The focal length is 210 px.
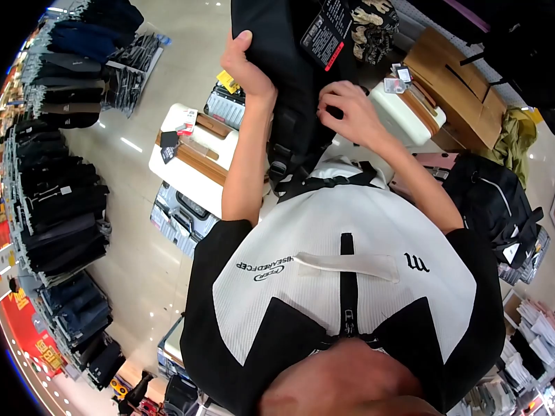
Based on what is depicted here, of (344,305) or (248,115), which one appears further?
(248,115)

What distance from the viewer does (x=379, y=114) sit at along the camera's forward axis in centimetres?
91.1

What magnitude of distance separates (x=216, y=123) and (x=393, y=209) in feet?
2.236

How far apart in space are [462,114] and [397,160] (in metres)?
0.944

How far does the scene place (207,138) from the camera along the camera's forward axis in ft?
2.418

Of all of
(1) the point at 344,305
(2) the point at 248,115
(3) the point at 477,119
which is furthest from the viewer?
(3) the point at 477,119

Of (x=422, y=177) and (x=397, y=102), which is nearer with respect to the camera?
(x=422, y=177)

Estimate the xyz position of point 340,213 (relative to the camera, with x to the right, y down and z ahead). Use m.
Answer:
(0.094, 0.007, 0.306)

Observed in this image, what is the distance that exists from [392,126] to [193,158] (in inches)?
36.68

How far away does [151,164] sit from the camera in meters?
0.861

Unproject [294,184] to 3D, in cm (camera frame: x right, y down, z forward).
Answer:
(3.6, -5.0, 44.5)

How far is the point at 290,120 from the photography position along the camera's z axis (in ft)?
1.013

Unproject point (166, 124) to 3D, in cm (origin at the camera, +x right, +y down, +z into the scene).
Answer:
(-47.7, -34.8, 76.7)

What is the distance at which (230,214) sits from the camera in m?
0.359

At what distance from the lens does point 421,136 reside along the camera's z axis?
0.767 metres

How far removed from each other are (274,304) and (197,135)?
73.0cm

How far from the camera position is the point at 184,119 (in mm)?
746

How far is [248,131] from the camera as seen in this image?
29.0 centimetres

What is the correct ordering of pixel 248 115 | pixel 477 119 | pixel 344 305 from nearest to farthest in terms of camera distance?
1. pixel 344 305
2. pixel 248 115
3. pixel 477 119

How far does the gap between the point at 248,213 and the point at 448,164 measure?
897mm

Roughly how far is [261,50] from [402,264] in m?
0.290

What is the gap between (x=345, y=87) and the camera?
300 mm

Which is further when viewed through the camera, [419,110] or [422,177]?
[419,110]
